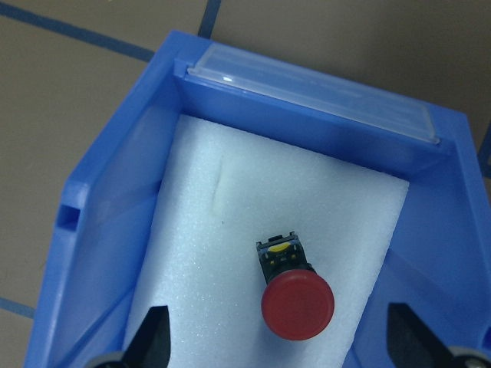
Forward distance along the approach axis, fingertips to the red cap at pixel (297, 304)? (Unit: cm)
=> around 2.2 cm
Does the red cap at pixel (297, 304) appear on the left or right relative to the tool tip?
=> right
